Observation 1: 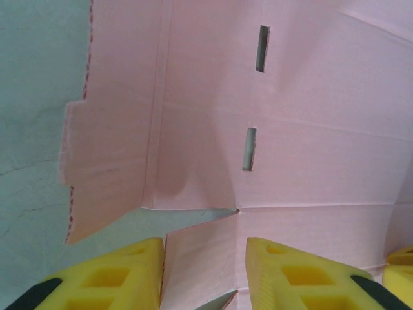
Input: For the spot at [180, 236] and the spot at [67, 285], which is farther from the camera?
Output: the spot at [180, 236]
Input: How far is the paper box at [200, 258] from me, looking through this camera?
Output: around 10.8 cm
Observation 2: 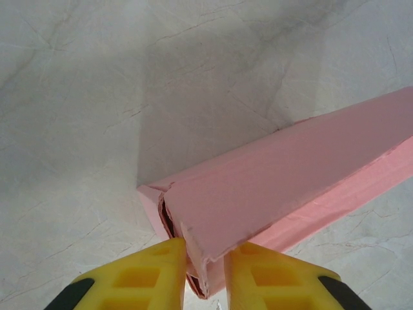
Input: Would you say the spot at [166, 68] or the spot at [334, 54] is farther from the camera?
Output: the spot at [334, 54]
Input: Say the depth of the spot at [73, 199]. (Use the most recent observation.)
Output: around 17.2 cm
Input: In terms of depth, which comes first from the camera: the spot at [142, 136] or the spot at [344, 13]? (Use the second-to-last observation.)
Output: the spot at [142, 136]
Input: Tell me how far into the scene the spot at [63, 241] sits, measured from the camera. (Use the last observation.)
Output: around 16.9 cm
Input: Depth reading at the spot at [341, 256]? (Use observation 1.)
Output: around 15.0 cm
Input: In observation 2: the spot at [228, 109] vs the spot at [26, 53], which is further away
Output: the spot at [228, 109]
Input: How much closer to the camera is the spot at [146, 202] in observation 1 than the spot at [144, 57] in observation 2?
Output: 9.3 cm
